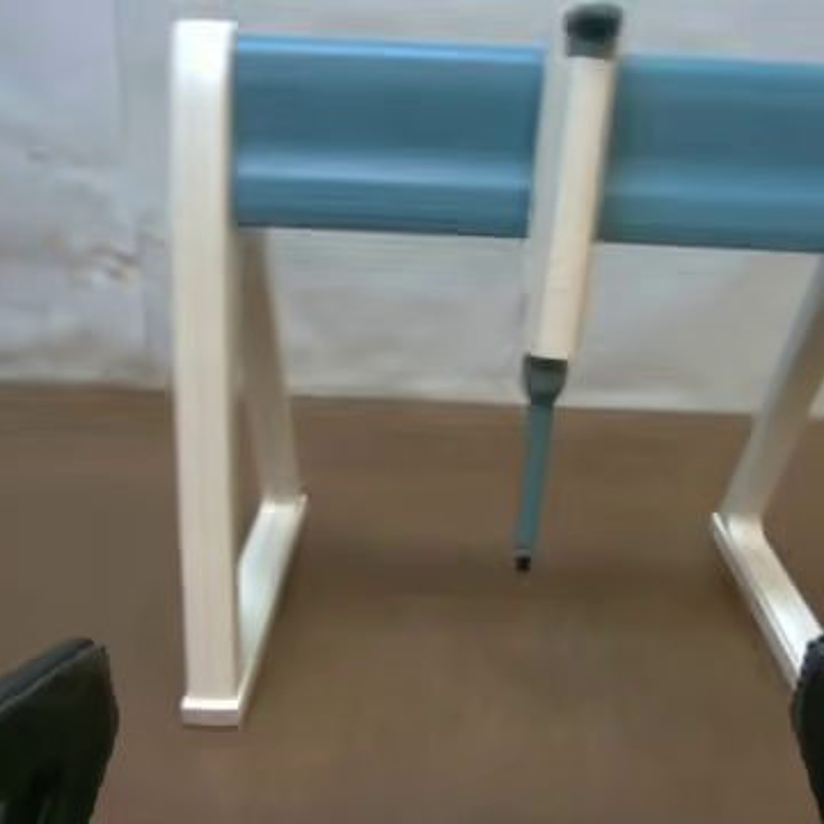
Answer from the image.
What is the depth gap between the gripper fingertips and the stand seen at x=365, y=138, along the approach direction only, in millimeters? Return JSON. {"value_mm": 236}
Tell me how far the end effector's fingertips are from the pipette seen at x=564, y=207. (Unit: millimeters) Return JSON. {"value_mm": 210}
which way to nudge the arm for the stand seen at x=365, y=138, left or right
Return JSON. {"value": "left"}
